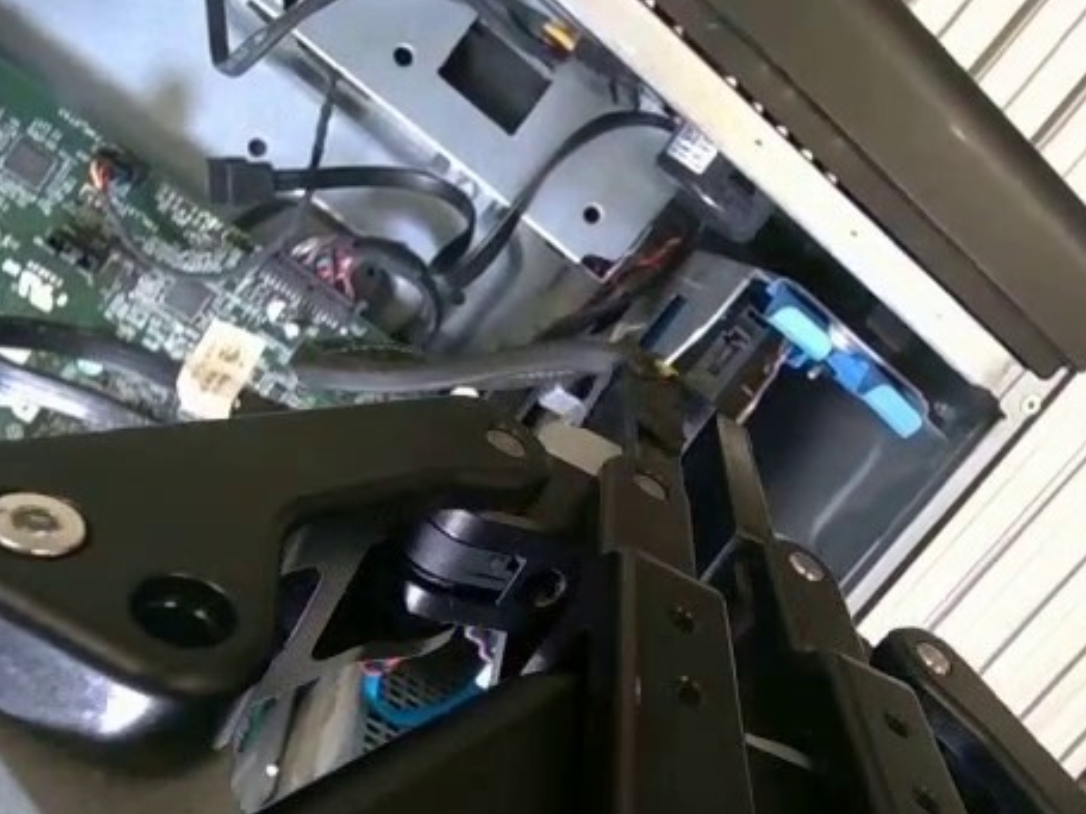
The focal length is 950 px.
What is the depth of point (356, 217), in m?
0.324
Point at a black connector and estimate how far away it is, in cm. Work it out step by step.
Position in the image: (241, 182)
Edges: (208, 182), (277, 182)
Apparent span = 277 - 208 = 69 px
True span: about 1.9 cm
Depth = focal length * true span / apparent span = 950 * 1.9 / 69 = 26.2 cm
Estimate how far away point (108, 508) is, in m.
0.072
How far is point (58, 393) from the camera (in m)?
0.178
